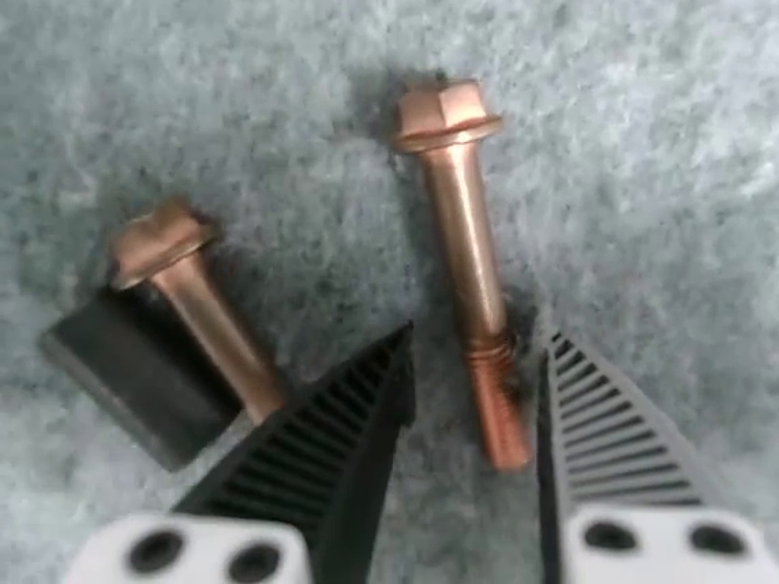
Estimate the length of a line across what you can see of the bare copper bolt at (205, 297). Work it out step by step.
Actual span ~ 3.4 cm
Edge pixels: (129, 224), (269, 359)
Apparent span = sqrt((269 - 129)**2 + (359 - 224)**2) = 194 px
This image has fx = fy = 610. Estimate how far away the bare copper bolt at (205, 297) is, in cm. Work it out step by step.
Depth = focal length * actual span / apparent span = 610 * 3.4 / 194 = 10.7 cm
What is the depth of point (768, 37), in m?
0.11
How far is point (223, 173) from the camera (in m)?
0.11
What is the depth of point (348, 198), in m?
0.11
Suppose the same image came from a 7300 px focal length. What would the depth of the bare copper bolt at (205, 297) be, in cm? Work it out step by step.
Depth = focal length * actual span / apparent span = 7300 * 3.4 / 194 = 127.9 cm
